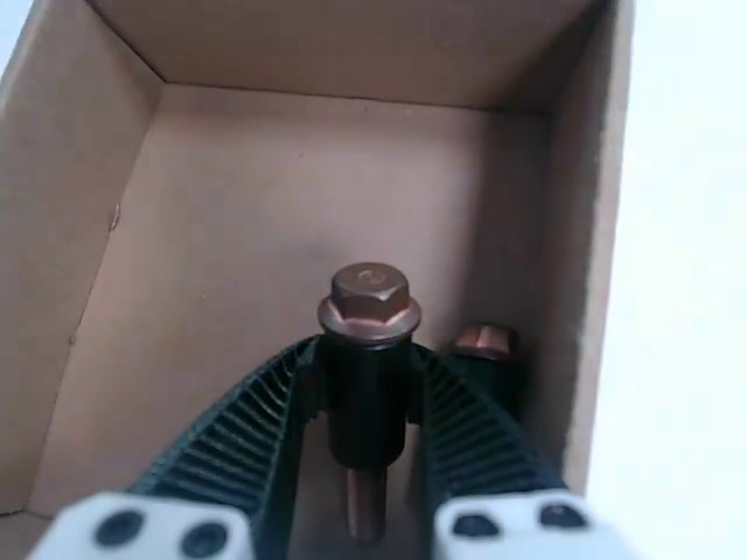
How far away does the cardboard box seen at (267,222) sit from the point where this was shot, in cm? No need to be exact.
approx. 17 centimeters
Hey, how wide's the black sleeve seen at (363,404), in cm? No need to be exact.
approx. 2 centimeters
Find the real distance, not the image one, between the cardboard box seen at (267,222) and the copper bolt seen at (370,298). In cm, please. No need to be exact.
approx. 7 centimeters
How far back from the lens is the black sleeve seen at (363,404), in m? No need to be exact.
approx. 0.12 meters
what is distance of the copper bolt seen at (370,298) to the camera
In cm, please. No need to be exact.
approx. 11 centimeters
